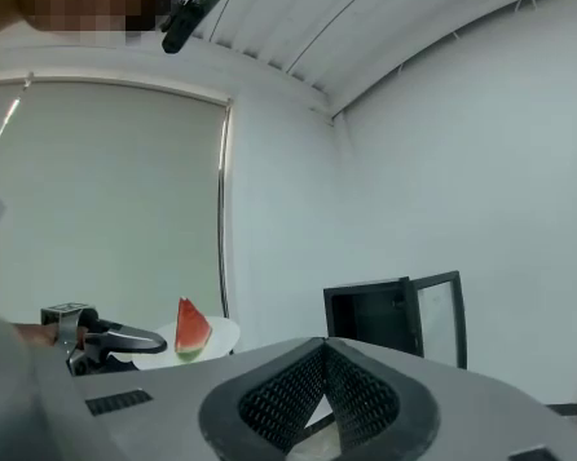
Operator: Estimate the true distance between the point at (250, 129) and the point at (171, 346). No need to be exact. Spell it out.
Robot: One hundred forty-seven centimetres.
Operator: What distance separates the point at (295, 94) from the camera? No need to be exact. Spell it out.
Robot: One hundred sixty-eight centimetres.
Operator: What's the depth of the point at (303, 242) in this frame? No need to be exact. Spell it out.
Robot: One hundred thirty-five centimetres.
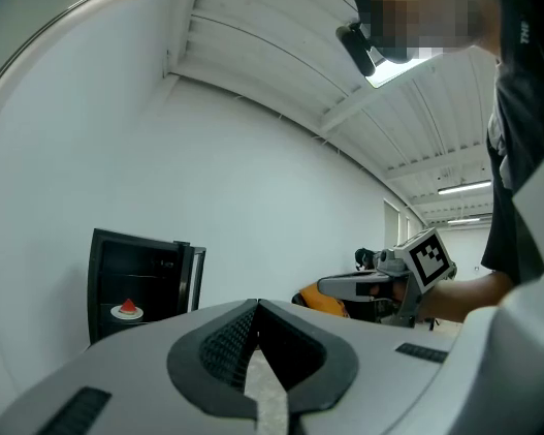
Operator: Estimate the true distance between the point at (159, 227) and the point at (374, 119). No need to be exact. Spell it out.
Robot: Two hundred eighty-five centimetres.
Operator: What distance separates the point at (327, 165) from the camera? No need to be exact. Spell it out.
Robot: Two hundred eighteen centimetres.
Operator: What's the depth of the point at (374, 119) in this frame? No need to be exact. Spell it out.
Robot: One hundred seventy-nine centimetres.
